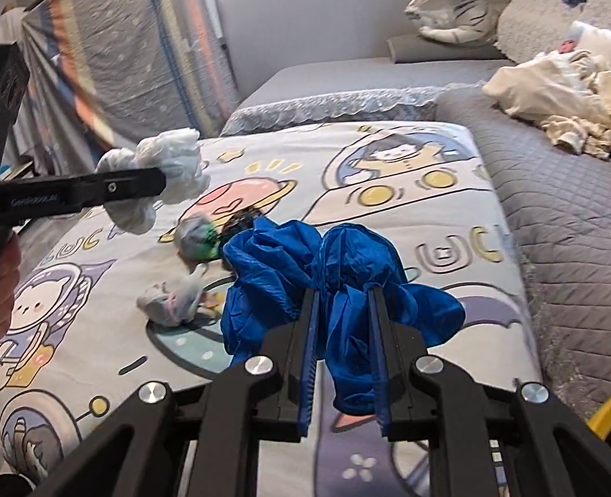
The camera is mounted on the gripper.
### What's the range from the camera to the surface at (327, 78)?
~1.70 m.

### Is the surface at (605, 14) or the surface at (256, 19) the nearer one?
The surface at (605, 14).

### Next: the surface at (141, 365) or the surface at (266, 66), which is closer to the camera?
The surface at (141, 365).

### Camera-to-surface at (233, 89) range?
~2.03 m.

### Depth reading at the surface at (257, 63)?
~2.21 m.

